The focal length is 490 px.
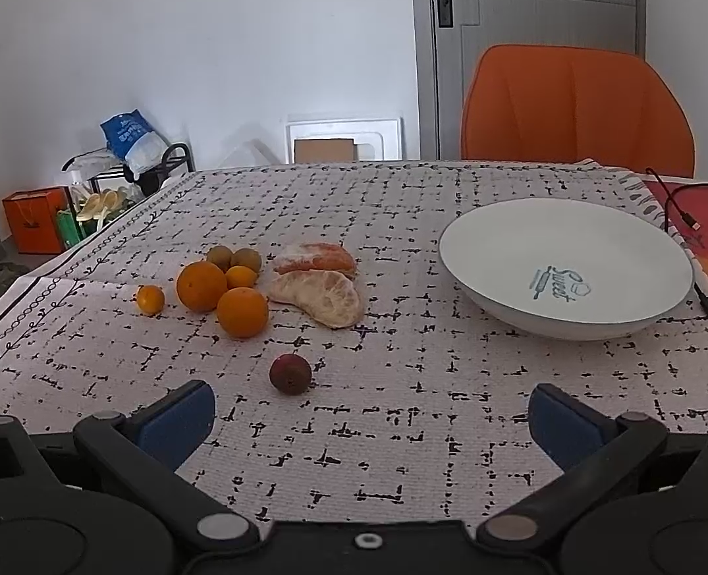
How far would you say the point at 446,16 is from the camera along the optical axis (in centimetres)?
158.5

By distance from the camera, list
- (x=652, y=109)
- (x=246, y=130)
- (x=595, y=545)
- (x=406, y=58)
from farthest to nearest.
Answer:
(x=246, y=130)
(x=406, y=58)
(x=652, y=109)
(x=595, y=545)

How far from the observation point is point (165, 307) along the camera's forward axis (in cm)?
41.0

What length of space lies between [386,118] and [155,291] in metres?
1.612

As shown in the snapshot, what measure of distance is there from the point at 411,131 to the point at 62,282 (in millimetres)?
1608

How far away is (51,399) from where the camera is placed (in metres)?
0.307

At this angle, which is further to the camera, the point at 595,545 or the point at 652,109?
the point at 652,109

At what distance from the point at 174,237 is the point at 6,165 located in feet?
8.568

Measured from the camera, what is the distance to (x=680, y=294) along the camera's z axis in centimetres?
29.2

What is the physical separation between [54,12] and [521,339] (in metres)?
2.537

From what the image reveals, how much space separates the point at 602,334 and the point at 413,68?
1.666 metres

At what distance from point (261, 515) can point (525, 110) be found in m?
0.834

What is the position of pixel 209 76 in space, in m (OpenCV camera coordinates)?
(-0.614, -0.883, 1.873)

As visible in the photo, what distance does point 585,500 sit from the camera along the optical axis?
61mm

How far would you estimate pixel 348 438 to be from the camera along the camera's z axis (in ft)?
0.883

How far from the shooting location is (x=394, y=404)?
28.9 cm

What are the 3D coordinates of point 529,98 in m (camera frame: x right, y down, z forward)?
(0.327, -0.352, 0.831)

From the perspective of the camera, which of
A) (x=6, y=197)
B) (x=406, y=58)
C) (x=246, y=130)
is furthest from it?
(x=6, y=197)

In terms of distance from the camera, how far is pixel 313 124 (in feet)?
6.215

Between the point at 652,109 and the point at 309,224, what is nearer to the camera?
the point at 309,224

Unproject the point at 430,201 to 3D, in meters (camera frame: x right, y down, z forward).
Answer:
(0.087, -0.098, 0.549)

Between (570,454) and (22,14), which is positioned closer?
(570,454)

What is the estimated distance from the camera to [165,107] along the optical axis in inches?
77.73
